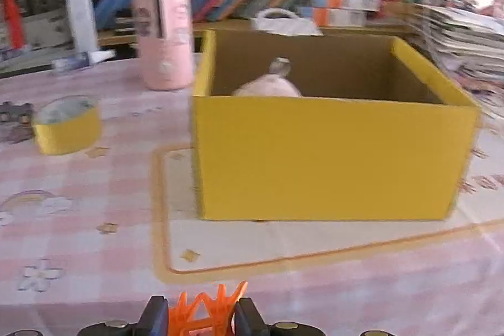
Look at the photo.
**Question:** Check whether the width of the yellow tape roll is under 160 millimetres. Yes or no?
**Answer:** Yes.

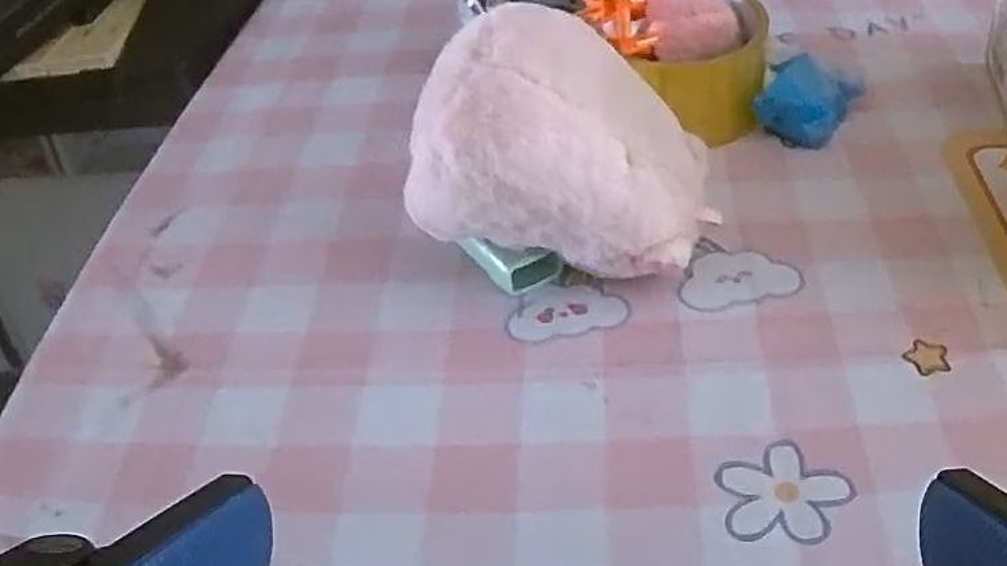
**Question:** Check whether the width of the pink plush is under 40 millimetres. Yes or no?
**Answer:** No.

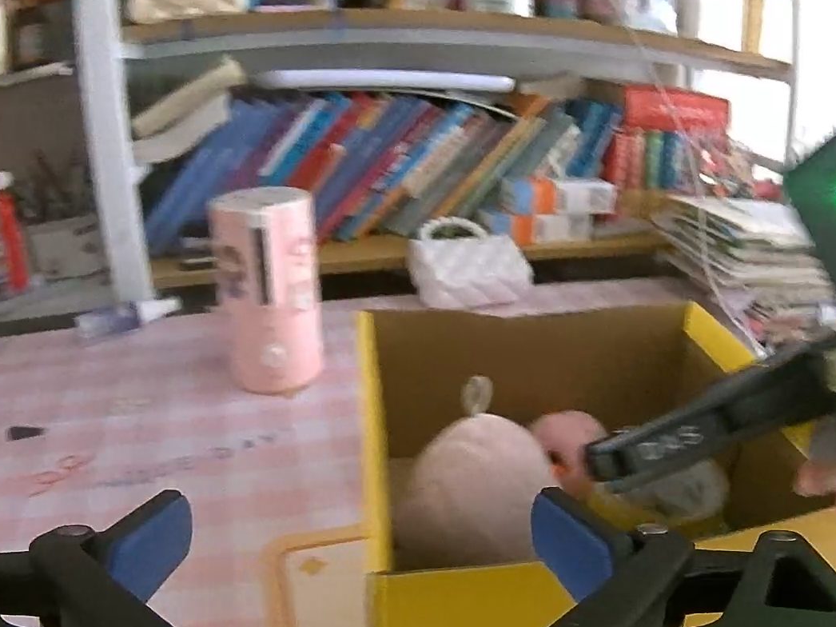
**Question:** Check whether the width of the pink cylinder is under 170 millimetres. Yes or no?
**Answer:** Yes.

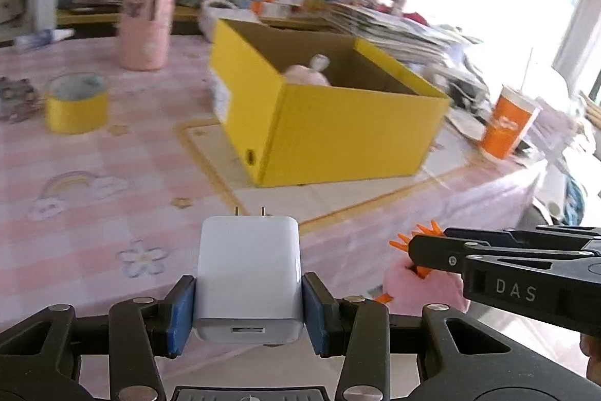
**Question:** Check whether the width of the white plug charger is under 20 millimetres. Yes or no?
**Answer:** No.

